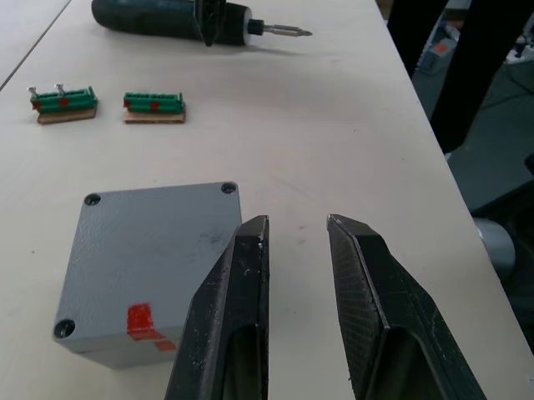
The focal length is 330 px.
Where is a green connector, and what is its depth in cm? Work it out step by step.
Position in the image: (136, 102)
Endpoints: (123, 103), (183, 103)
Span in the image = 183 - 123 = 60 px
True span ≈ 4.8 cm
Distance from the camera = focal length · true span / span in the image = 330 · 4.8 / 60 = 26.4 cm
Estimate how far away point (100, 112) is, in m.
0.277
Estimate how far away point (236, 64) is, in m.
0.327
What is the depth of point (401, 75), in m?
0.339
